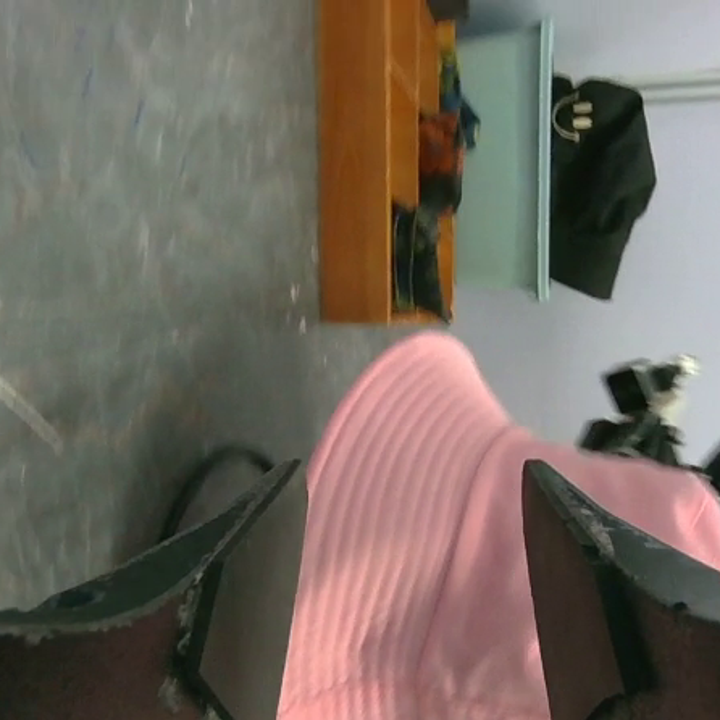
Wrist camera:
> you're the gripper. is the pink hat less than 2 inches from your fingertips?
no
